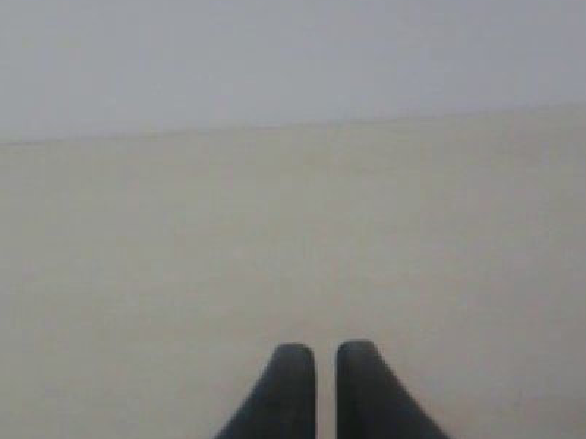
- What's the depth to the point at (22,15)? No need to be exact.
- Around 64 centimetres
- From where the camera is, is the point at (582,253) the more distant one compared to the point at (529,158)?
- Nope
- Report the depth value at the point at (337,167). No need to be exact.
- Around 61 centimetres
- depth from camera for the point at (384,264)
No need to be exact.
- Around 48 centimetres
